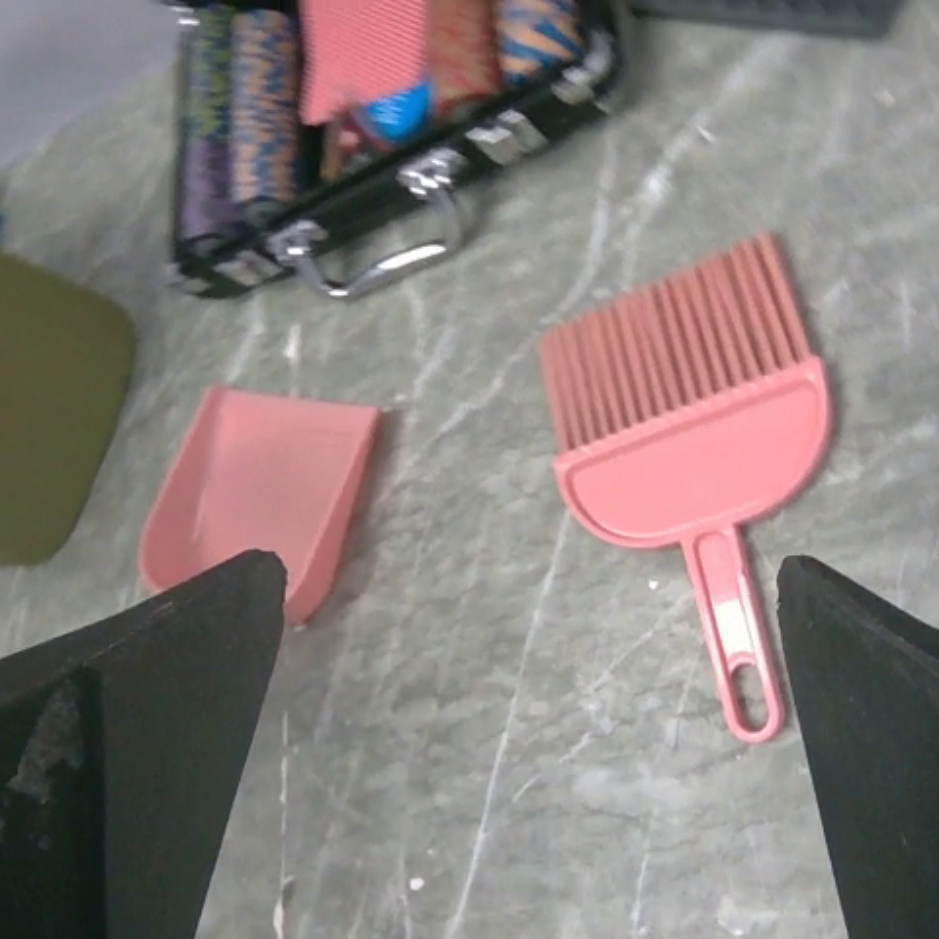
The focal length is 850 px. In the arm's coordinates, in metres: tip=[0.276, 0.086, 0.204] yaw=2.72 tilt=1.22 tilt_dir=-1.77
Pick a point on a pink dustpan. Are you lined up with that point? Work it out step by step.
Pink dustpan: at (265, 480)
Spot straight below the gripper: (823, 647)
Gap right in the picture ≈ -0.302 m
Gap up in the picture ≈ 0.104 m
Picture right, in the arm's axes = (cos(yaw), sin(yaw)) = (cos(2.72), sin(2.72)) = (-0.912, 0.409)
Picture up, in the arm's axes = (-sin(yaw), cos(yaw)) = (-0.409, -0.912)
Move = gap right × picture right + gap up × picture up = -0.302 × (-0.912, 0.409) + 0.104 × (-0.409, -0.912) = (0.233, -0.218) m
Target = tip + move = (0.276, 0.086) + (0.233, -0.218) = (0.509, -0.132) m
Length of the move = √(0.233² + (-0.218)²) = 0.319 m
Lined up (within 0.02 m)? 0.319 ≥ 0.02, so no
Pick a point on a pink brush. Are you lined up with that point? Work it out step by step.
Pink brush: at (685, 376)
Spot straight below the gripper: (823, 647)
Gap right in the picture ≈ -0.045 m
Gap up in the picture ≈ 0.112 m
Picture right, in the arm's axes = (cos(yaw), sin(yaw)) = (cos(2.72), sin(2.72)) = (-0.912, 0.409)
Picture up, in the arm's axes = (-sin(yaw), cos(yaw)) = (-0.409, -0.912)
Move = gap right × picture right + gap up × picture up = -0.045 × (-0.912, 0.409) + 0.112 × (-0.409, -0.912) = (-0.005, -0.121) m
Target = tip + move = (0.276, 0.086) + (-0.005, -0.121) = (0.271, -0.035) m
Length of the move = √((-0.005)² + (-0.121)²) = 0.121 m
Lined up (within 0.02 m)? 0.121 ≥ 0.02, so no
